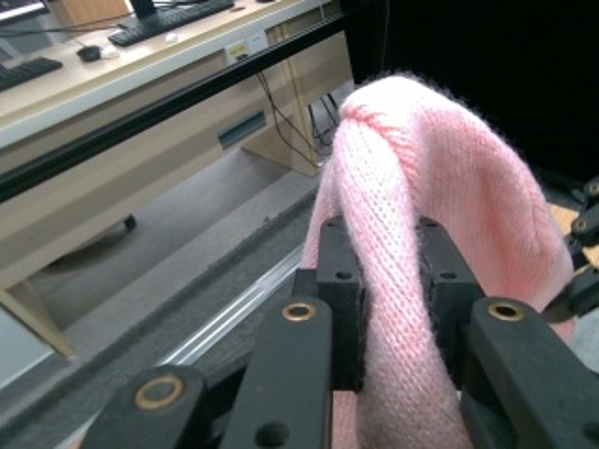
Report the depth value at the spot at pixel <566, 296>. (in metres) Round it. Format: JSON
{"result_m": 0.2}
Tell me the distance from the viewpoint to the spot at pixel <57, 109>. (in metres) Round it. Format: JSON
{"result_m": 1.1}
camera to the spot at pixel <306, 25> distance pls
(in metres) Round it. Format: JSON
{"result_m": 1.5}
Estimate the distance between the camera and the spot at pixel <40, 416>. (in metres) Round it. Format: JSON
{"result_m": 1.2}
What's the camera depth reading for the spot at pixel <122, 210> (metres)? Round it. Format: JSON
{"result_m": 1.3}
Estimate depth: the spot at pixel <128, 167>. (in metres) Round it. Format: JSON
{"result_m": 1.3}
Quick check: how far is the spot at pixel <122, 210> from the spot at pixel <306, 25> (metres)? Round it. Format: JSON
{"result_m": 0.9}
